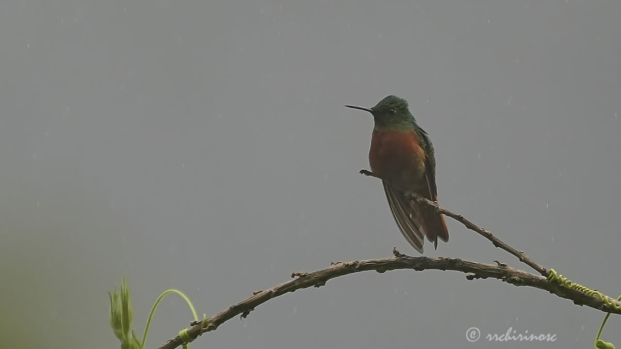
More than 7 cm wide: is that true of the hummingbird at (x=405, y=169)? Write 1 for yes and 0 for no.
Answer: 0
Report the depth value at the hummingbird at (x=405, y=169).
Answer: 49 cm
